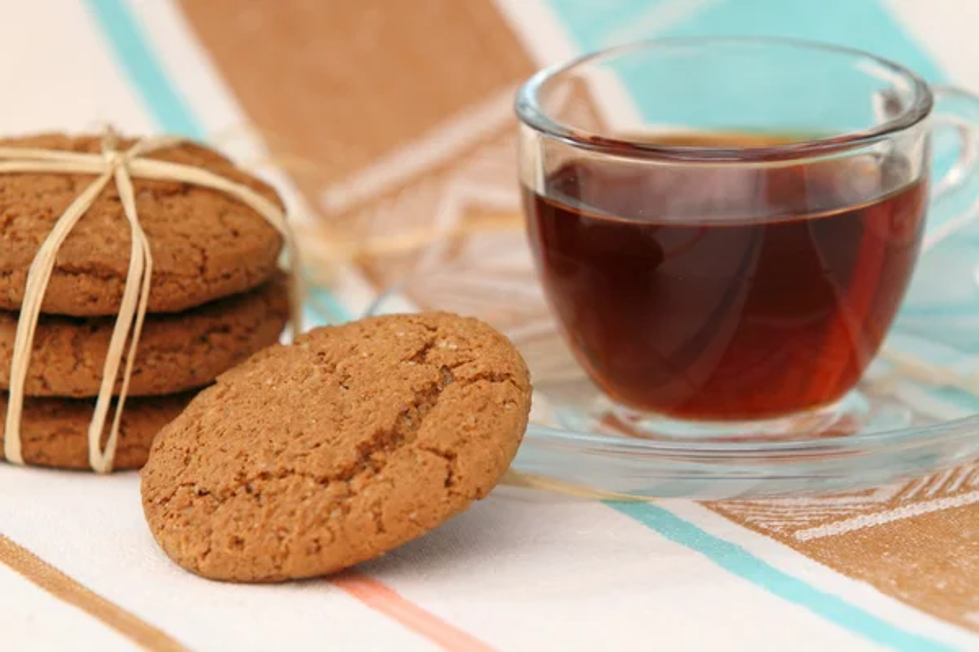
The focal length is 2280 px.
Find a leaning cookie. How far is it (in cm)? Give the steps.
Pixel: (335, 447)
Edges: (149, 522), (524, 369)
Apparent size = √((524 - 149)² + (522 - 369)²) = 405 px
Real size ≈ 7.4 cm
Distance = focal length · real size / apparent size = 2280 · 7.4 / 405 = 41.7 cm
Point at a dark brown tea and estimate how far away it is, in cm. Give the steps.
Pixel: (725, 277)
Edges: (545, 281), (911, 271)
Apparent size = √((911 - 545)² + (281 - 271)²) = 366 px
Real size ≈ 7.3 cm
Distance = focal length · real size / apparent size = 2280 · 7.3 / 366 = 45.5 cm
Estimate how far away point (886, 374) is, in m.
0.501
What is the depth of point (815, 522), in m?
0.430
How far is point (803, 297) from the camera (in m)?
0.451
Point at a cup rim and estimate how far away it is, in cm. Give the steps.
Pixel: (717, 154)
Edges: (514, 108), (932, 105)
Apparent size = √((932 - 514)² + (108 - 105)²) = 418 px
Real size ≈ 8.2 cm
Distance = focal length · real size / apparent size = 2280 · 8.2 / 418 = 44.7 cm
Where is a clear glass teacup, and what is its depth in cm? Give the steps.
Pixel: (733, 222)
Edges: (540, 277), (971, 154)
Apparent size = √((971 - 540)² + (277 - 154)²) = 448 px
Real size ≈ 9.0 cm
Distance = focal length · real size / apparent size = 2280 · 9.0 / 448 = 45.8 cm
